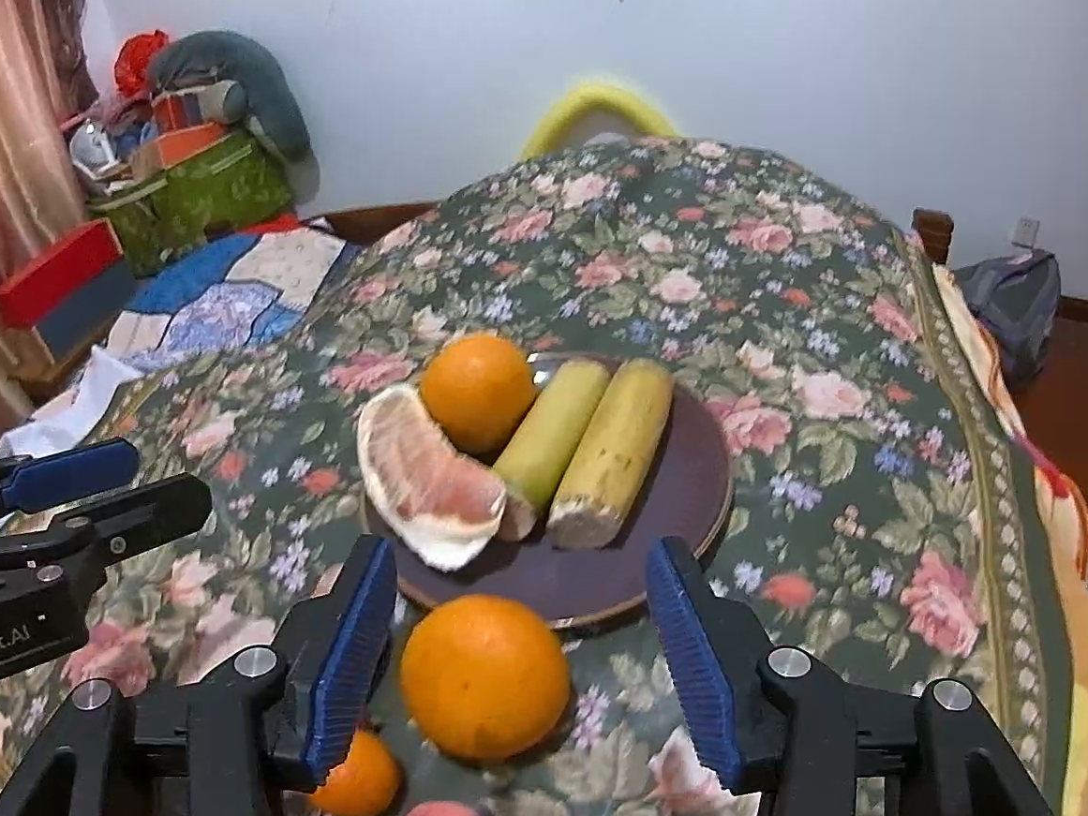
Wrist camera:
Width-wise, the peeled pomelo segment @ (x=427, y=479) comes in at 5.1 centimeters.
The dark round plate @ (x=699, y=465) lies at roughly 28.9 centimeters from the camera.
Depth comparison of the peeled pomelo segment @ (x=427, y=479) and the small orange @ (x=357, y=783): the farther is the peeled pomelo segment.
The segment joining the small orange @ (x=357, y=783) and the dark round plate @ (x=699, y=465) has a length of 21.9 centimeters.
